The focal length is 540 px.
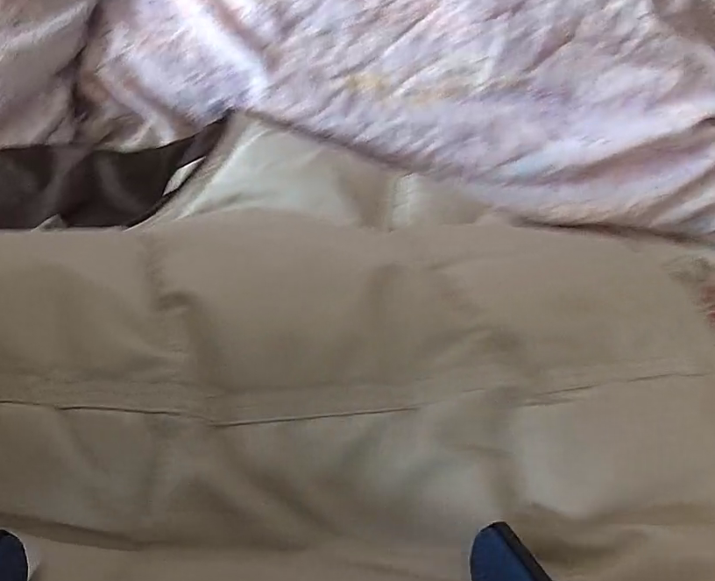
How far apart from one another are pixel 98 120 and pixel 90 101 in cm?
1.3

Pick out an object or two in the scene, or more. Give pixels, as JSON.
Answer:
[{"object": "puffer jacket", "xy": [251, 353]}]

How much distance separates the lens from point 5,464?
10.2 centimetres

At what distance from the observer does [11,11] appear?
0.213 metres

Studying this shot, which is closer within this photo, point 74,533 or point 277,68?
point 74,533

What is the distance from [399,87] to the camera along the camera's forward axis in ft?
0.927

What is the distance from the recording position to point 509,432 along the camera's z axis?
12.7 cm

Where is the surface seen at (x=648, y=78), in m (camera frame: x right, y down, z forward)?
(0.199, -0.146, 0.304)

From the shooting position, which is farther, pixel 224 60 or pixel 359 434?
pixel 224 60

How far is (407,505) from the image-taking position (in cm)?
11.8

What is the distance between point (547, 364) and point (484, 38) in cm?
21.0

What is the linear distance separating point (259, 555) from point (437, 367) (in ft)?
0.209

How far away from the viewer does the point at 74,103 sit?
250 millimetres

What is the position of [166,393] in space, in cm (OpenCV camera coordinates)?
(-4.5, 2.4, 12.1)

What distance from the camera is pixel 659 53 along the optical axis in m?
0.295

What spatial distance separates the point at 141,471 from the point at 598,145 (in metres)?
0.313

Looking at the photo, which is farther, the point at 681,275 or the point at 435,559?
the point at 681,275

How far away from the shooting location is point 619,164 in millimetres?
314
